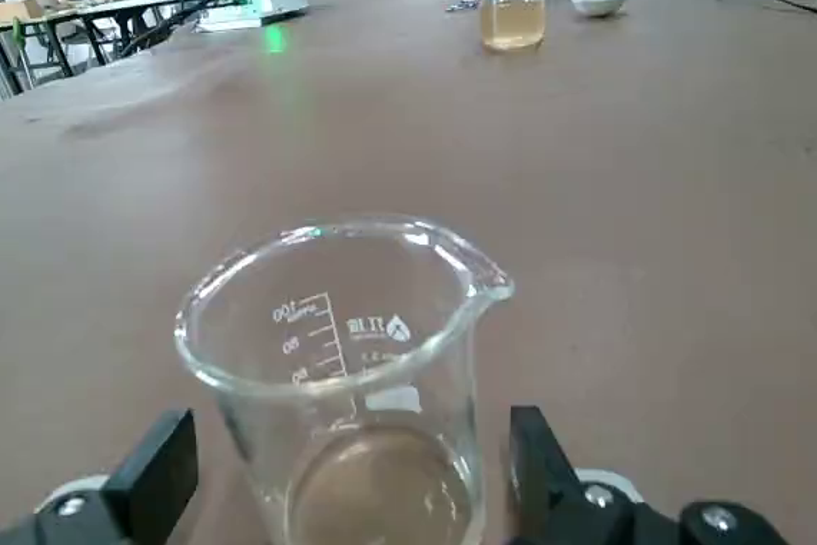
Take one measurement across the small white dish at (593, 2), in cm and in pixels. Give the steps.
Real size ≈ 6.1 cm
Edges: (571, 2), (624, 2)
Size in the image = 624 - 571 = 53 px
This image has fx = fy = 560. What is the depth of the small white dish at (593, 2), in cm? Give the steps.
Distance = focal length * real size / size in the image = 560 * 6.1 / 53 = 64.5 cm
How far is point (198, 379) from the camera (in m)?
0.198
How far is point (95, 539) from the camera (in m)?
0.087
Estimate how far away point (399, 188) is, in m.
0.320
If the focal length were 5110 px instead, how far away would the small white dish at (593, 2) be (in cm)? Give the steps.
Distance = focal length * real size / size in the image = 5110 * 6.1 / 53 = 588.1 cm
